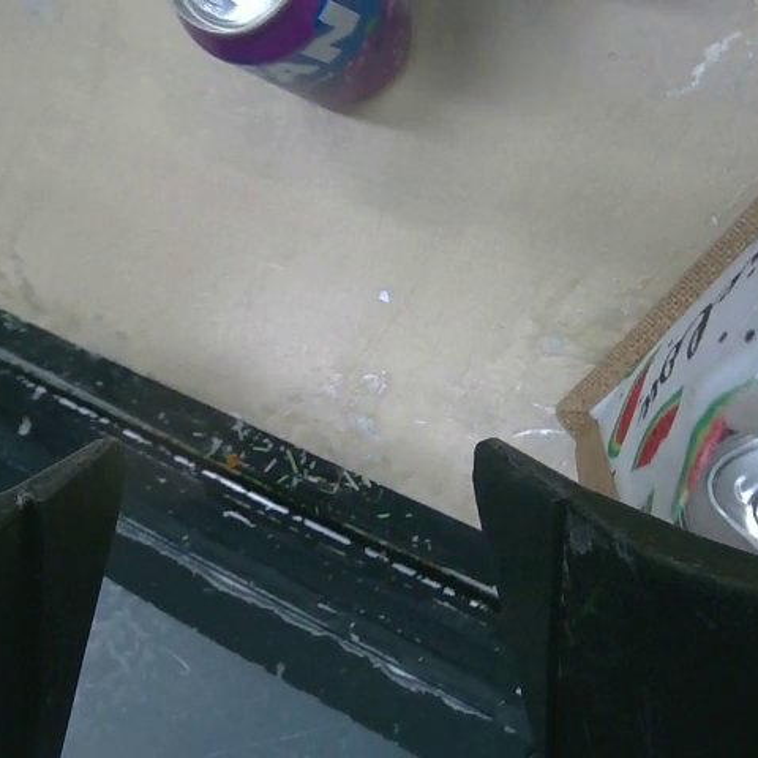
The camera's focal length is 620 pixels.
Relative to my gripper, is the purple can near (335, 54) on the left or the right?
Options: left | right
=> right
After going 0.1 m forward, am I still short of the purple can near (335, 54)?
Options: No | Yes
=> Yes
